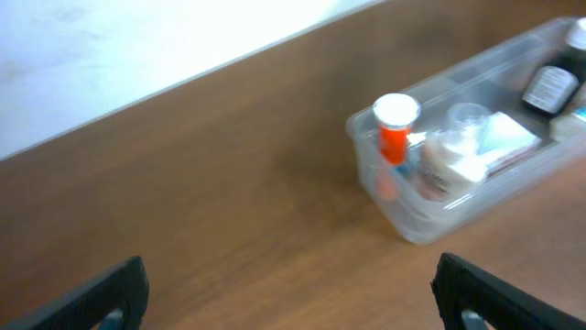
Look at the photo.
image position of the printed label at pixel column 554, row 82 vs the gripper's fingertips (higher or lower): higher
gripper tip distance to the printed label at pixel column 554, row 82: 434 mm
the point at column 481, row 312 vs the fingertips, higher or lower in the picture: lower
